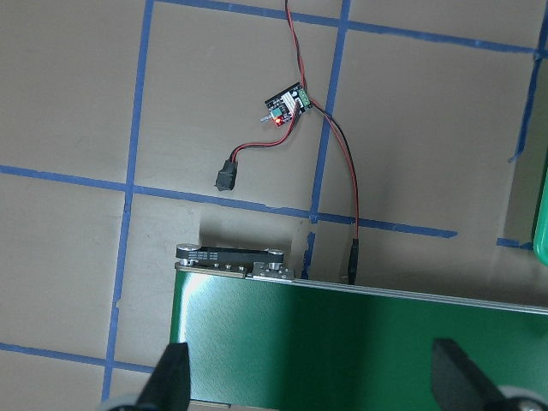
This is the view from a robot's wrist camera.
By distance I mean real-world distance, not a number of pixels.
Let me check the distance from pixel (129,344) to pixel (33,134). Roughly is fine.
About 30 centimetres
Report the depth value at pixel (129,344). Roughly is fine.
About 53 centimetres
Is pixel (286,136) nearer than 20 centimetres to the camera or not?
No
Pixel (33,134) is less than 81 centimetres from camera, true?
Yes
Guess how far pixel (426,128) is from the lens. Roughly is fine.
About 50 centimetres
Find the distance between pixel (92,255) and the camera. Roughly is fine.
About 52 centimetres
